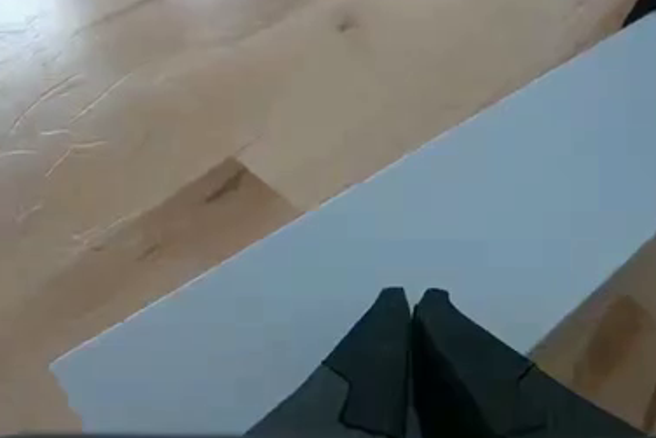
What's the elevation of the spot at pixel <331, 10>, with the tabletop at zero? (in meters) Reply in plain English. It's 0.000 m up.
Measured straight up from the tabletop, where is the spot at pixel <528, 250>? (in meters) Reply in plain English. Its height is 0.058 m.
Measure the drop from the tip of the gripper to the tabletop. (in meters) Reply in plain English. The drop is 0.058 m.
